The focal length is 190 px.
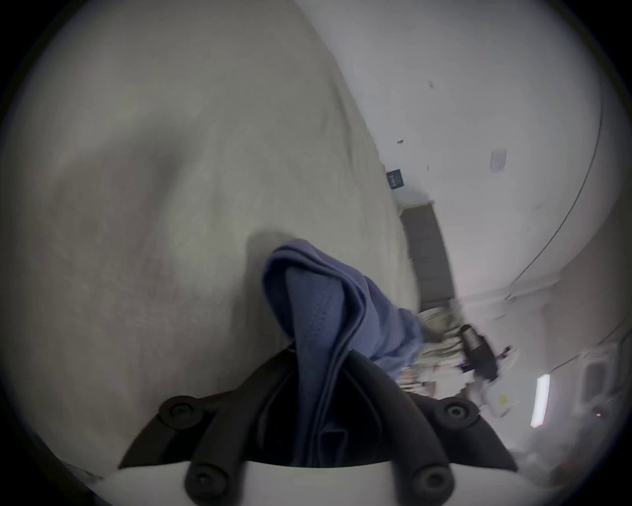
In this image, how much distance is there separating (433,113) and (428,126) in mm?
97

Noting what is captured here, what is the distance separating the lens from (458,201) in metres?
1.257

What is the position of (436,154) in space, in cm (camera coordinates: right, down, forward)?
(79.9, -65.9, 96.9)

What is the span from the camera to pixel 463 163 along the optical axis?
37.55 inches

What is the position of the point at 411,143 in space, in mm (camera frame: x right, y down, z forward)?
(602, -693, 953)

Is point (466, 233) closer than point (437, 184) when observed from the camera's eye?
No

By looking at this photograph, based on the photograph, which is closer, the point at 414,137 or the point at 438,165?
the point at 414,137

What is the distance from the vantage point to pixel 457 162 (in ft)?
3.169

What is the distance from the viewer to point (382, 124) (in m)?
0.885

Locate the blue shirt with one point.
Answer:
(328, 307)

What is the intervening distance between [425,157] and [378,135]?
14.25 inches

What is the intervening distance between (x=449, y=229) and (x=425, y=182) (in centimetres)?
70.9

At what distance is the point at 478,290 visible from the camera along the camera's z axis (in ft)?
5.813

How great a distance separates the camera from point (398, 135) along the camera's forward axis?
0.926m

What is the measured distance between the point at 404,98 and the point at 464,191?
906 mm

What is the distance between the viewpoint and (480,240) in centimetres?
159.8

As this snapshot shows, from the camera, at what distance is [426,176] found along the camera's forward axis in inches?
44.90
